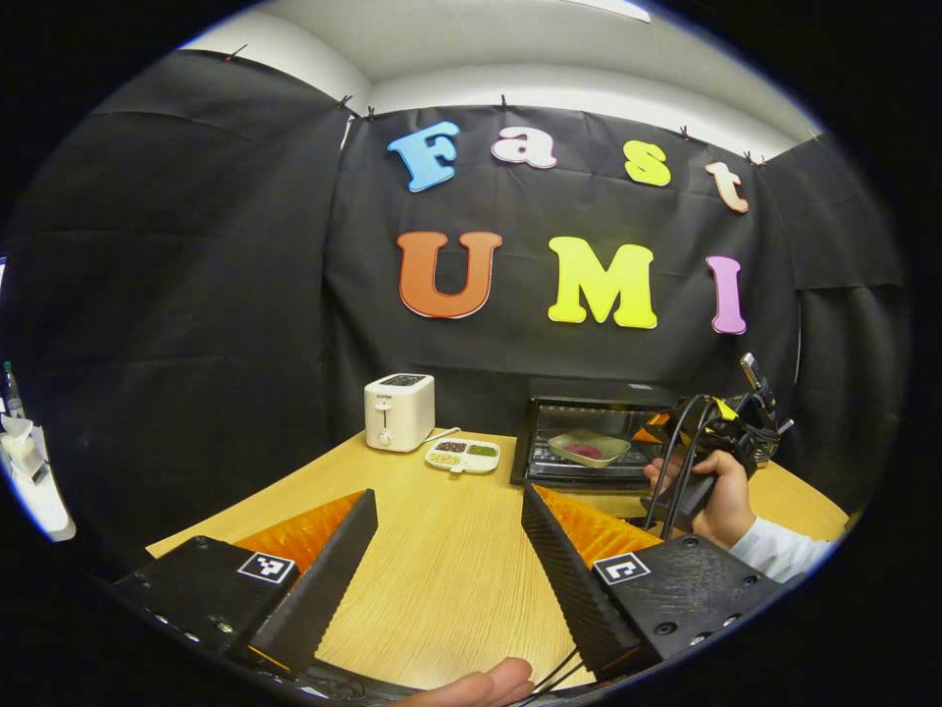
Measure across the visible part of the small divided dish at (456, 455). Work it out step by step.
Actual span ≈ 14.8 cm
Edge pixels: (426, 452), (498, 459)
Span in pixels = √((498 − 426)² + (459 − 452)²) = 72 px
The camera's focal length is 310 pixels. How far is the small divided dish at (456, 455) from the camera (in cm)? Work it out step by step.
Distance = focal length × actual span ÷ span in pixels = 310 × 14.8 ÷ 72 = 63.7 cm
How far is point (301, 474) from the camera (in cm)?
48.6
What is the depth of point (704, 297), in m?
0.72
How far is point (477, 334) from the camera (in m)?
0.87
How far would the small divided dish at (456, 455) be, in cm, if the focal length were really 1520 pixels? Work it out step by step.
Distance = focal length × actual span ÷ span in pixels = 1520 × 14.8 ÷ 72 = 312.4 cm
